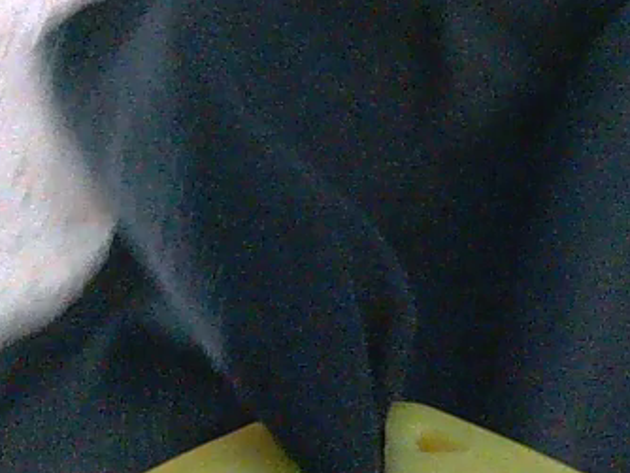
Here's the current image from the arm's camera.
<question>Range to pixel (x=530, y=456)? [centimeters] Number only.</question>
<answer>7.5</answer>
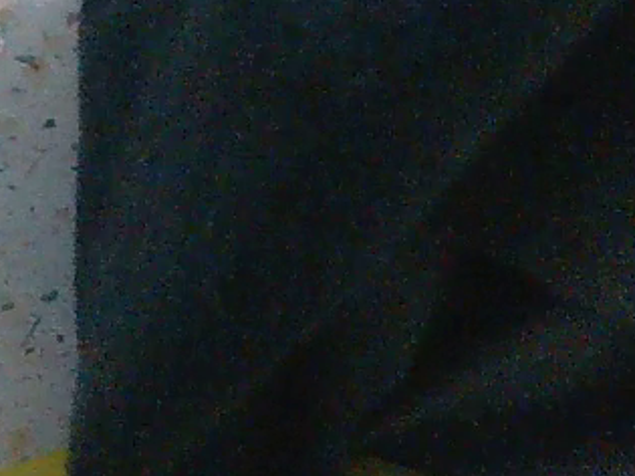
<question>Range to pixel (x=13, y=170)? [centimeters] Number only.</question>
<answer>9.5</answer>
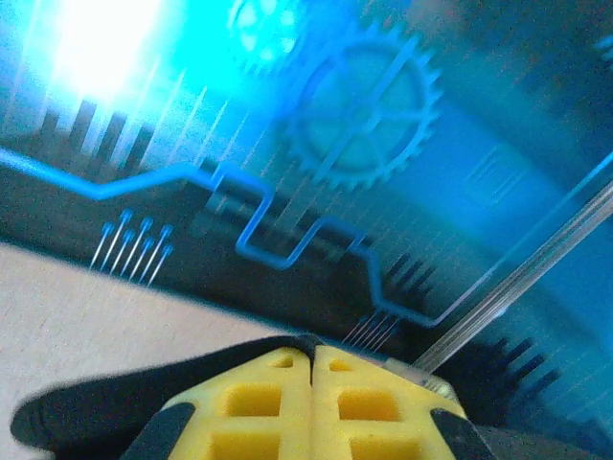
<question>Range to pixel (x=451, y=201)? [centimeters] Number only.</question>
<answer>77.9</answer>
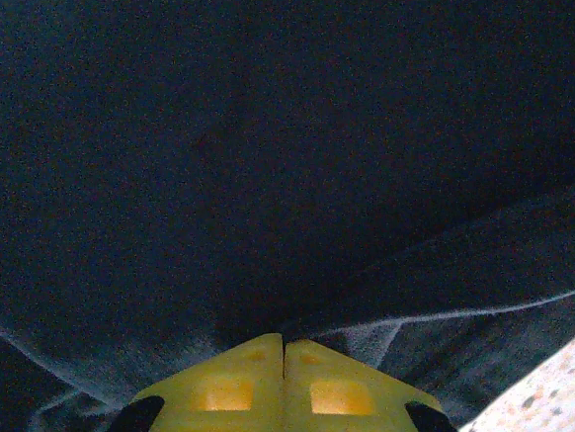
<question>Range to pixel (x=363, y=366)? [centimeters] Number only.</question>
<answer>7.5</answer>
